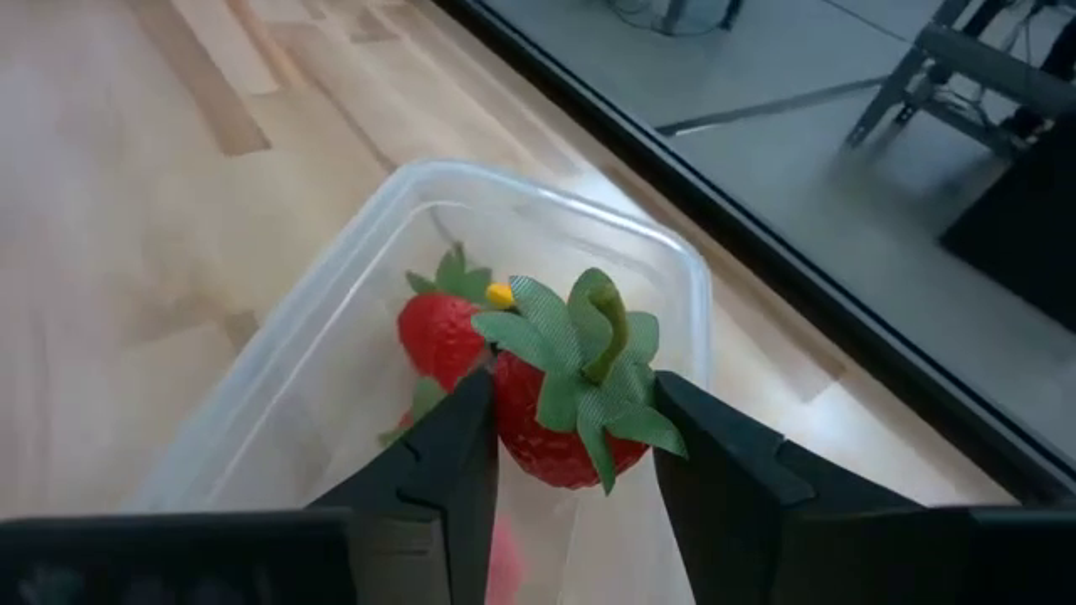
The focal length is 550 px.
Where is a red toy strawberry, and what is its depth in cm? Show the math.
Position in the image: (580, 422)
Edges: (559, 298), (603, 488)
Apparent size = √((603 - 559)² + (488 - 298)²) = 195 px
Physical size ≈ 3.2 cm
Depth = focal length · physical size / apparent size = 550 · 3.2 / 195 = 9.0 cm
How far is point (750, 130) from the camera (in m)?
2.410
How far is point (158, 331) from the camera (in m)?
0.193
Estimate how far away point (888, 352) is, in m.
0.255
